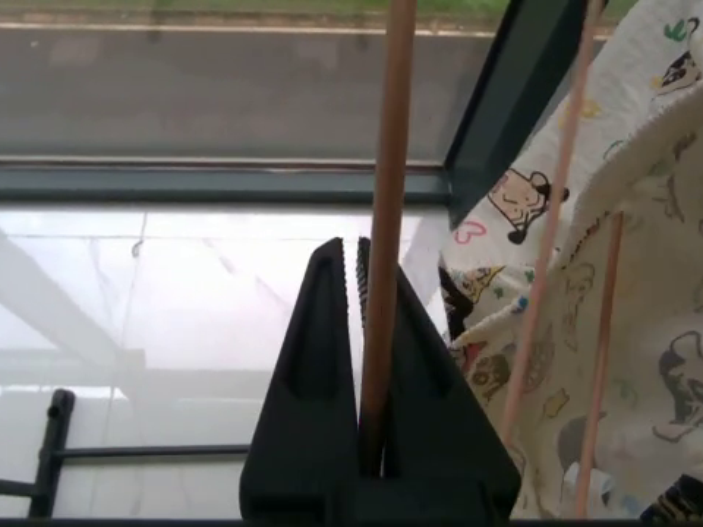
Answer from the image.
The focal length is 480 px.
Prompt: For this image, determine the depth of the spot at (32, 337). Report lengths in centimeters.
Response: 101 cm

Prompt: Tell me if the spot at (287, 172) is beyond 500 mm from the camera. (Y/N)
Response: Y

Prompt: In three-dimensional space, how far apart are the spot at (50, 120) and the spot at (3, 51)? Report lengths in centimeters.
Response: 18 cm

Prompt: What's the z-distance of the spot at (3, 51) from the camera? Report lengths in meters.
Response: 0.82 m

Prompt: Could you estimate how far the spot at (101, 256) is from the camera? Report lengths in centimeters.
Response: 110 cm

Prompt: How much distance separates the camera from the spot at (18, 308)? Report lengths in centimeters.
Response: 103 cm

